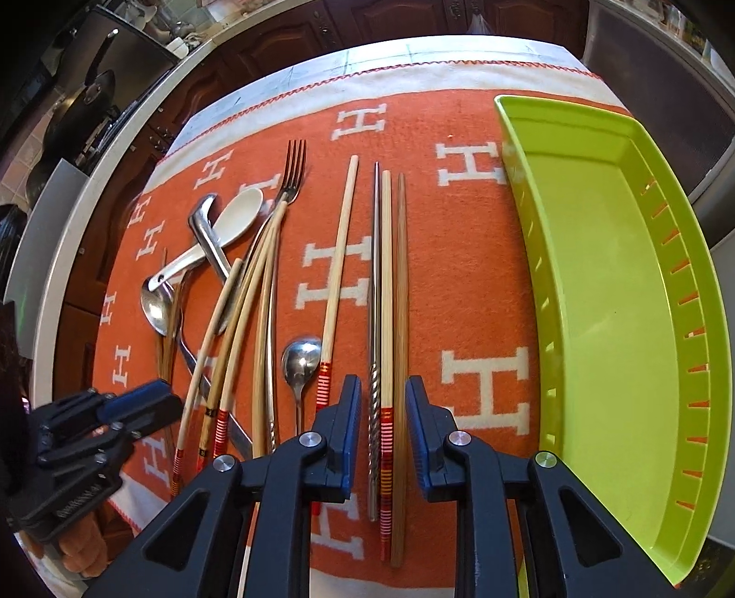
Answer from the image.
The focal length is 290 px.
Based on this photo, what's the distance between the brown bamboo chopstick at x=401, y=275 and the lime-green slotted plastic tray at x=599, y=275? About 11.8cm.
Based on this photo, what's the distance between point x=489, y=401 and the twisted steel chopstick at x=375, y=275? About 9.1cm.
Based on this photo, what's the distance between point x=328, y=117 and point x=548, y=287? About 24.0cm.
